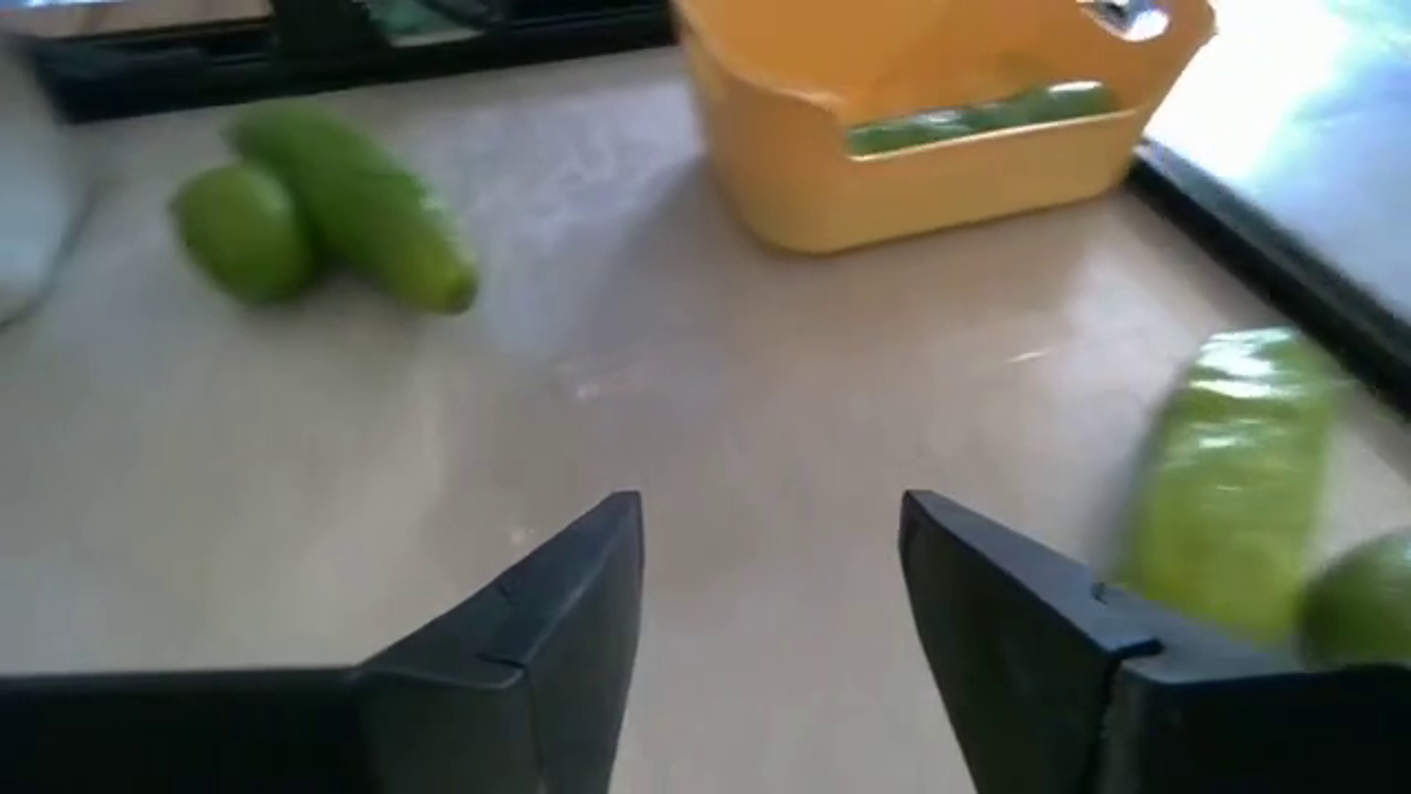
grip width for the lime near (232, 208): 1.5 inches.
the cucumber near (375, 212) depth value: 10.2 inches.
